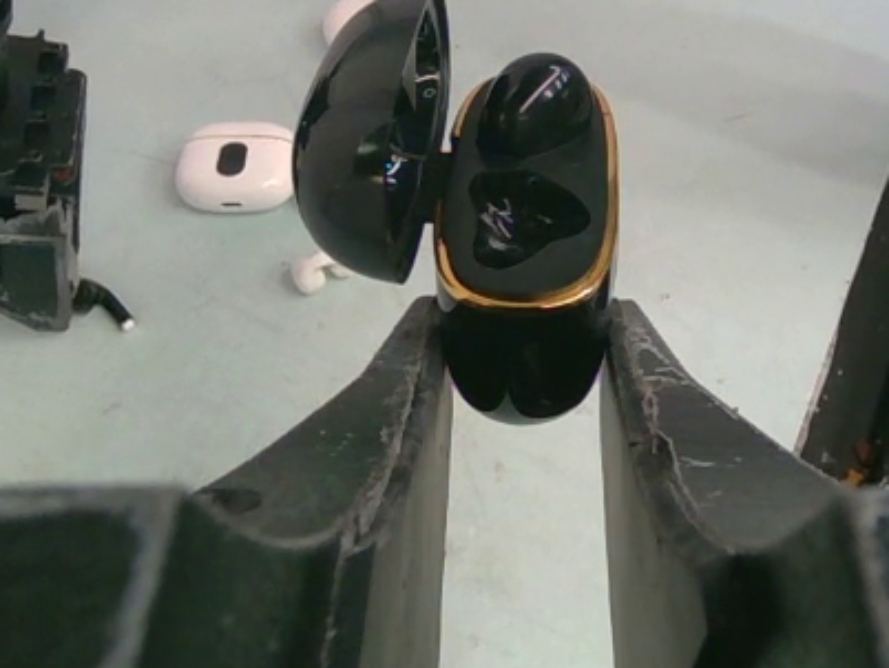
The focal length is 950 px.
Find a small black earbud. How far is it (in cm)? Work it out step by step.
Location: (540, 100)
Edge pixels: (485, 106), (593, 106)
Size in the image = 593 - 485 = 108 px
True size ≈ 1.5 cm
Distance = focal length * true size / size in the image = 950 * 1.5 / 108 = 13.2 cm
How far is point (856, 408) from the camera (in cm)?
38.8
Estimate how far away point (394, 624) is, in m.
0.07
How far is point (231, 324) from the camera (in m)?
0.39
